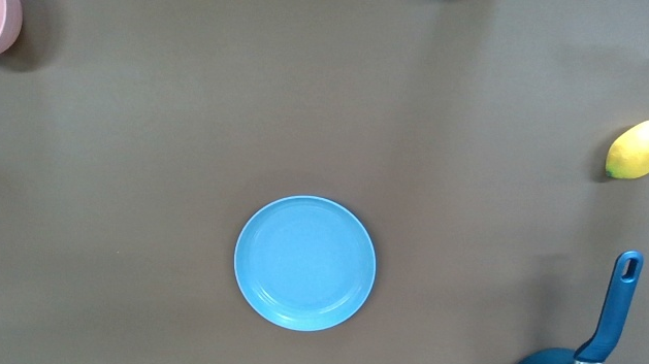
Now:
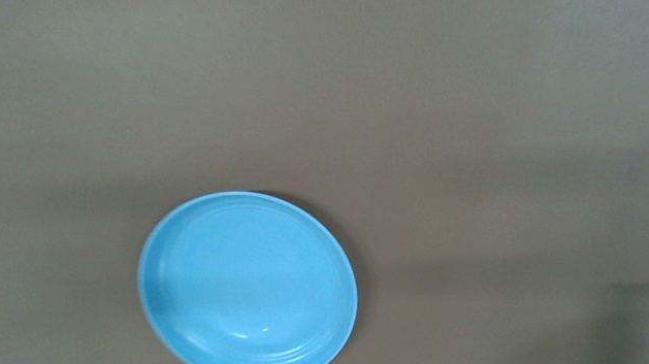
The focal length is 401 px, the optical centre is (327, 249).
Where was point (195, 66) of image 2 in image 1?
[278, 124]
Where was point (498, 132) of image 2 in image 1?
[457, 160]
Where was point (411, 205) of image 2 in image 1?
[407, 205]
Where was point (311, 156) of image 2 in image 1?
[346, 176]
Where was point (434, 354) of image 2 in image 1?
[426, 307]
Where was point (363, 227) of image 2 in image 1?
[378, 220]
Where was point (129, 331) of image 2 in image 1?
[217, 297]
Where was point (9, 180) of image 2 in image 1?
[152, 194]
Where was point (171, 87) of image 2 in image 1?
[263, 135]
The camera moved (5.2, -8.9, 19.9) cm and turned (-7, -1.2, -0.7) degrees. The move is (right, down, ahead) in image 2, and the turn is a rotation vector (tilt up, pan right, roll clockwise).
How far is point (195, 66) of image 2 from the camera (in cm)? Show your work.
Match in image 1: (278, 124)
Lens distortion: small
With the camera's turn undone = (278, 124) rotated by (7, 1.2, 0.7) degrees = (286, 68)
Shift in x = 286 - 195 = 91 px
Pixels from centre = 286 - 327 = -41 px
Depth = (focal length * move right - pixels from centre * move ahead) / shift = (401 * 5.2 - (-41) * 19.9) / 91 = (2085.2 - (-815.9)) / 91 = 2901.1 / 91 = 31.9 cm
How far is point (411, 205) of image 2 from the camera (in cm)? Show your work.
Match in image 1: (407, 205)
Lens distortion: small
With the camera's turn undone = (407, 205) rotated by (7, 1.2, 0.7) degrees = (418, 155)
Shift in y = 155 - 205 = -50 px
Pixels from centre = 155 - 249 = -94 px
Depth = (focal length * move down - pixels from centre * move ahead) / shift = (401 * (-8.9) - (-94) * 19.9) / (-50) = (-3568.9 - (-1870.6)) / (-50) = -1698.3 / (-50) = 34.0 cm
